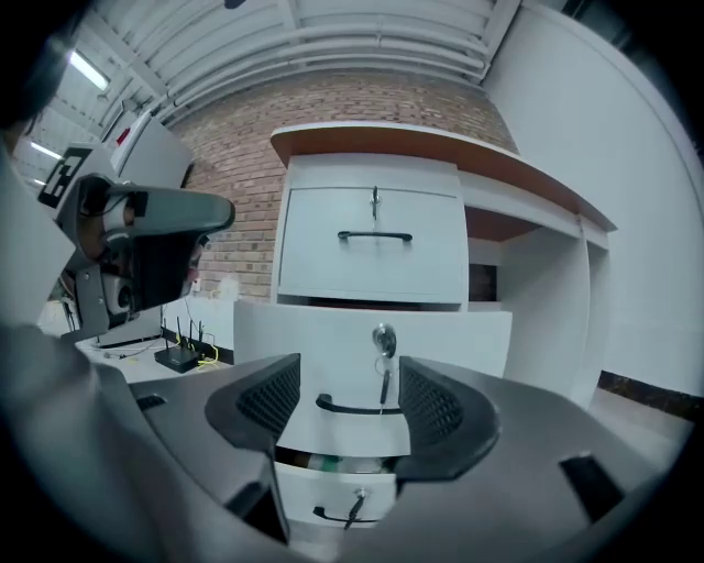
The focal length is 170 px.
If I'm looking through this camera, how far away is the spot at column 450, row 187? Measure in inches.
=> 10.0
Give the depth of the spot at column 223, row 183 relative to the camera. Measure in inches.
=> 34.9
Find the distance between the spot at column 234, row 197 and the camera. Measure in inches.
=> 34.3
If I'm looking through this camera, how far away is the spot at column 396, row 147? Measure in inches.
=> 9.7
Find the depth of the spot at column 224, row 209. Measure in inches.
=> 4.4
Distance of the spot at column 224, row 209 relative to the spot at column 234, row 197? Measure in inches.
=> 42.9
